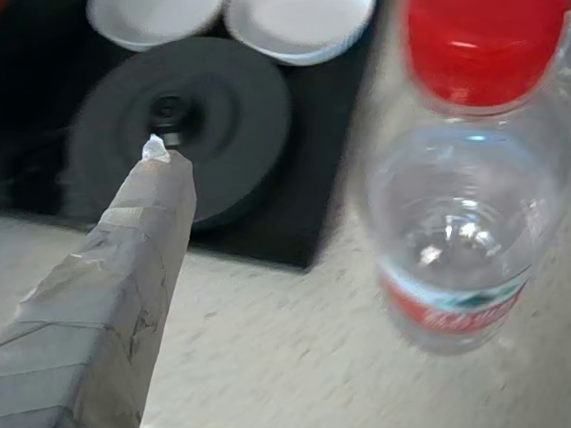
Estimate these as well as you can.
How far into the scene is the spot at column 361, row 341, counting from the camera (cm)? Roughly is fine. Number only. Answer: 27
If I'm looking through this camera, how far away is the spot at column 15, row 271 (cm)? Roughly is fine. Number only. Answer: 33
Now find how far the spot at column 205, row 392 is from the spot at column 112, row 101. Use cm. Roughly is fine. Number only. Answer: 19
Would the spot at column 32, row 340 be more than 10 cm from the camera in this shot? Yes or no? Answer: no
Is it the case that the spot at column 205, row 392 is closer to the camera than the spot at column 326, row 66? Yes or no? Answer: yes
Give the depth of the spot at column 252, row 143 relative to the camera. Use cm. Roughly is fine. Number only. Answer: 31
